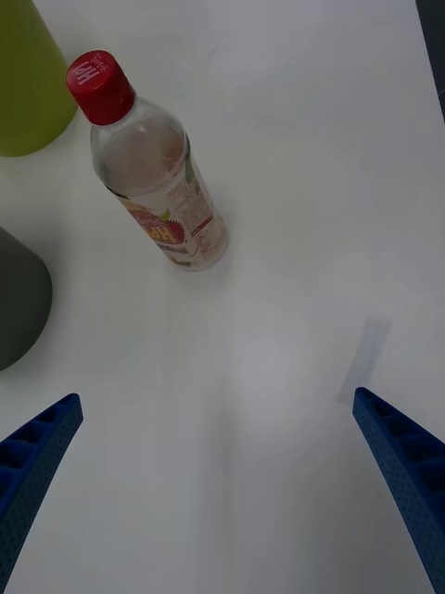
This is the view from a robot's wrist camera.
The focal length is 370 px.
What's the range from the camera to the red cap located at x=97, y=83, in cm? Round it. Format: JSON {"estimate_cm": 19}
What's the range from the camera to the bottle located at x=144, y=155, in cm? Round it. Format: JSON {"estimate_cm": 23}
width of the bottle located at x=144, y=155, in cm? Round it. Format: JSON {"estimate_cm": 6}
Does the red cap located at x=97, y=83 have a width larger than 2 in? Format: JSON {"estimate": false}
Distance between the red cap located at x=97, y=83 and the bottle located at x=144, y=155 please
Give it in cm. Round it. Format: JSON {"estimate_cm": 5}
